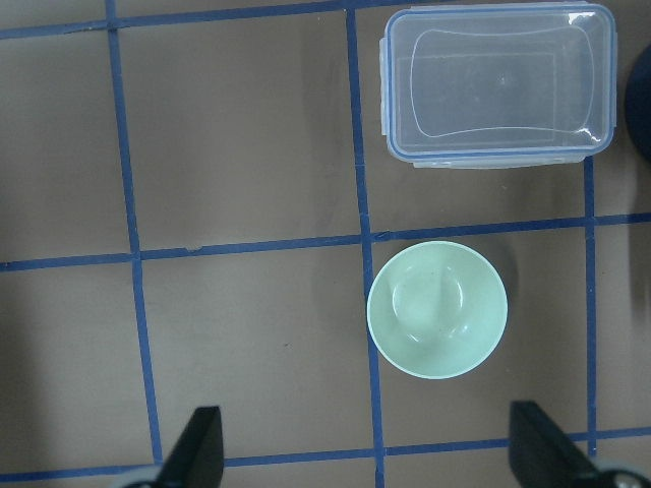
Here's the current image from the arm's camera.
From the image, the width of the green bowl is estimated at 13.2 centimeters.
